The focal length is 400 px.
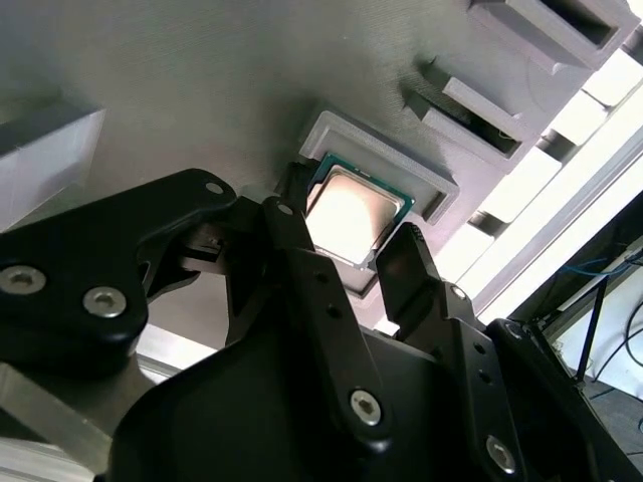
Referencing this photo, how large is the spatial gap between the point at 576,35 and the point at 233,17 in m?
0.100

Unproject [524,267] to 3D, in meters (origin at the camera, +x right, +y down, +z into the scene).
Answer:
(0.094, 0.013, 0.182)

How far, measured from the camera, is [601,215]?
16.7 centimetres

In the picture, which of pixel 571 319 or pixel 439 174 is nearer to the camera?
pixel 439 174

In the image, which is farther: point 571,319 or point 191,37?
point 571,319

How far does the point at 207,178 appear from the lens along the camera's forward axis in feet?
0.359

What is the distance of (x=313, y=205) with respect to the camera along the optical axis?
0.144m

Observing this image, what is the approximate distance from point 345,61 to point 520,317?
1327 millimetres

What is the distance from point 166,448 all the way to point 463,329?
2.83 inches

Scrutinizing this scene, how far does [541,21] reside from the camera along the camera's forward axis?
0.341ft

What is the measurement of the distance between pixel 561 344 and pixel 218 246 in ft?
4.402

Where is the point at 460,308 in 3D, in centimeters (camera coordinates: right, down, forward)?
(3.9, 2.0, 11.2)

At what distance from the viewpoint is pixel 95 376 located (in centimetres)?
6.3

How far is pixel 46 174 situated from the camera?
5.03 inches

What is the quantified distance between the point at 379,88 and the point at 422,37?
0.067 feet

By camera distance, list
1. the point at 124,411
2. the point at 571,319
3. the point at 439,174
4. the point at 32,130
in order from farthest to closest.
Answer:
the point at 571,319
the point at 439,174
the point at 32,130
the point at 124,411

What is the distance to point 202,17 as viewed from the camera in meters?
0.125

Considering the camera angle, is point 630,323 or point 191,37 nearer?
point 191,37

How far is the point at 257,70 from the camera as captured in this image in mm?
134

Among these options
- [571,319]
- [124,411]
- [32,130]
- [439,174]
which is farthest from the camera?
[571,319]

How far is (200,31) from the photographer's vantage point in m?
0.128

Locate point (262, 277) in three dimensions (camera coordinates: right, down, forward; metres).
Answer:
(-0.015, 0.010, 0.100)
